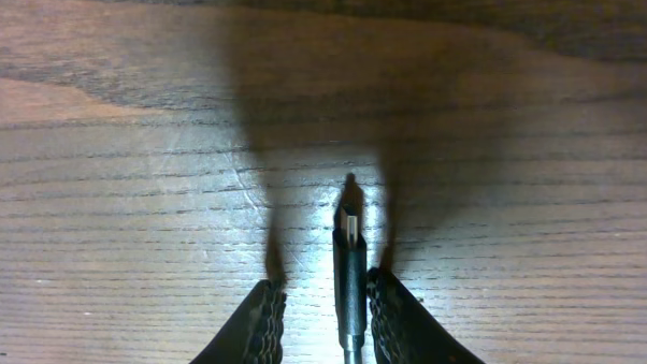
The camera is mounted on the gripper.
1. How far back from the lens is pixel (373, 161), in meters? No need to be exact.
Maybe 0.08 meters.
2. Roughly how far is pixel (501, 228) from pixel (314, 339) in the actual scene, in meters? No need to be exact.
Roughly 0.07 meters.
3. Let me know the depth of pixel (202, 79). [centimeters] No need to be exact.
Its depth is about 7 centimeters.
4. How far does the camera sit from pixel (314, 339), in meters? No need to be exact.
Roughly 0.11 meters.
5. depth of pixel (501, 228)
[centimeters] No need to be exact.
Somewhere near 8 centimeters.
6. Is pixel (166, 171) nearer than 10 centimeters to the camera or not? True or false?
True
